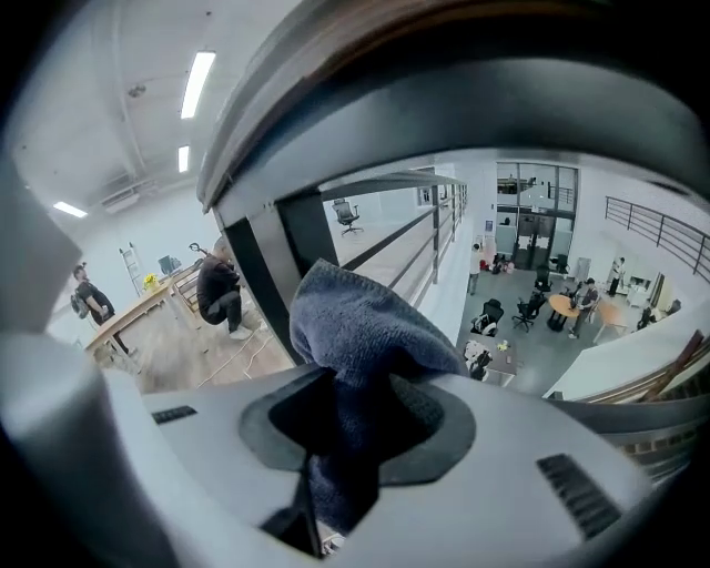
**Pixel 311,226 is less than 30 cm from camera, true? Answer yes or no.**
Yes.

**Between pixel 499,254 and pixel 388,336, which is at greater depth?**
pixel 499,254

**From where this photo was taken, how far away is pixel 490,251, in cm? Leave out the unit.**
535.1

**What's the camera-distance offset of pixel 411,295 beyond pixel 426,368, in cm? Leave out the unit.**
90.4

**How far does the camera sit from pixel 321,335, in cm? Leave out the unit.**
9.5

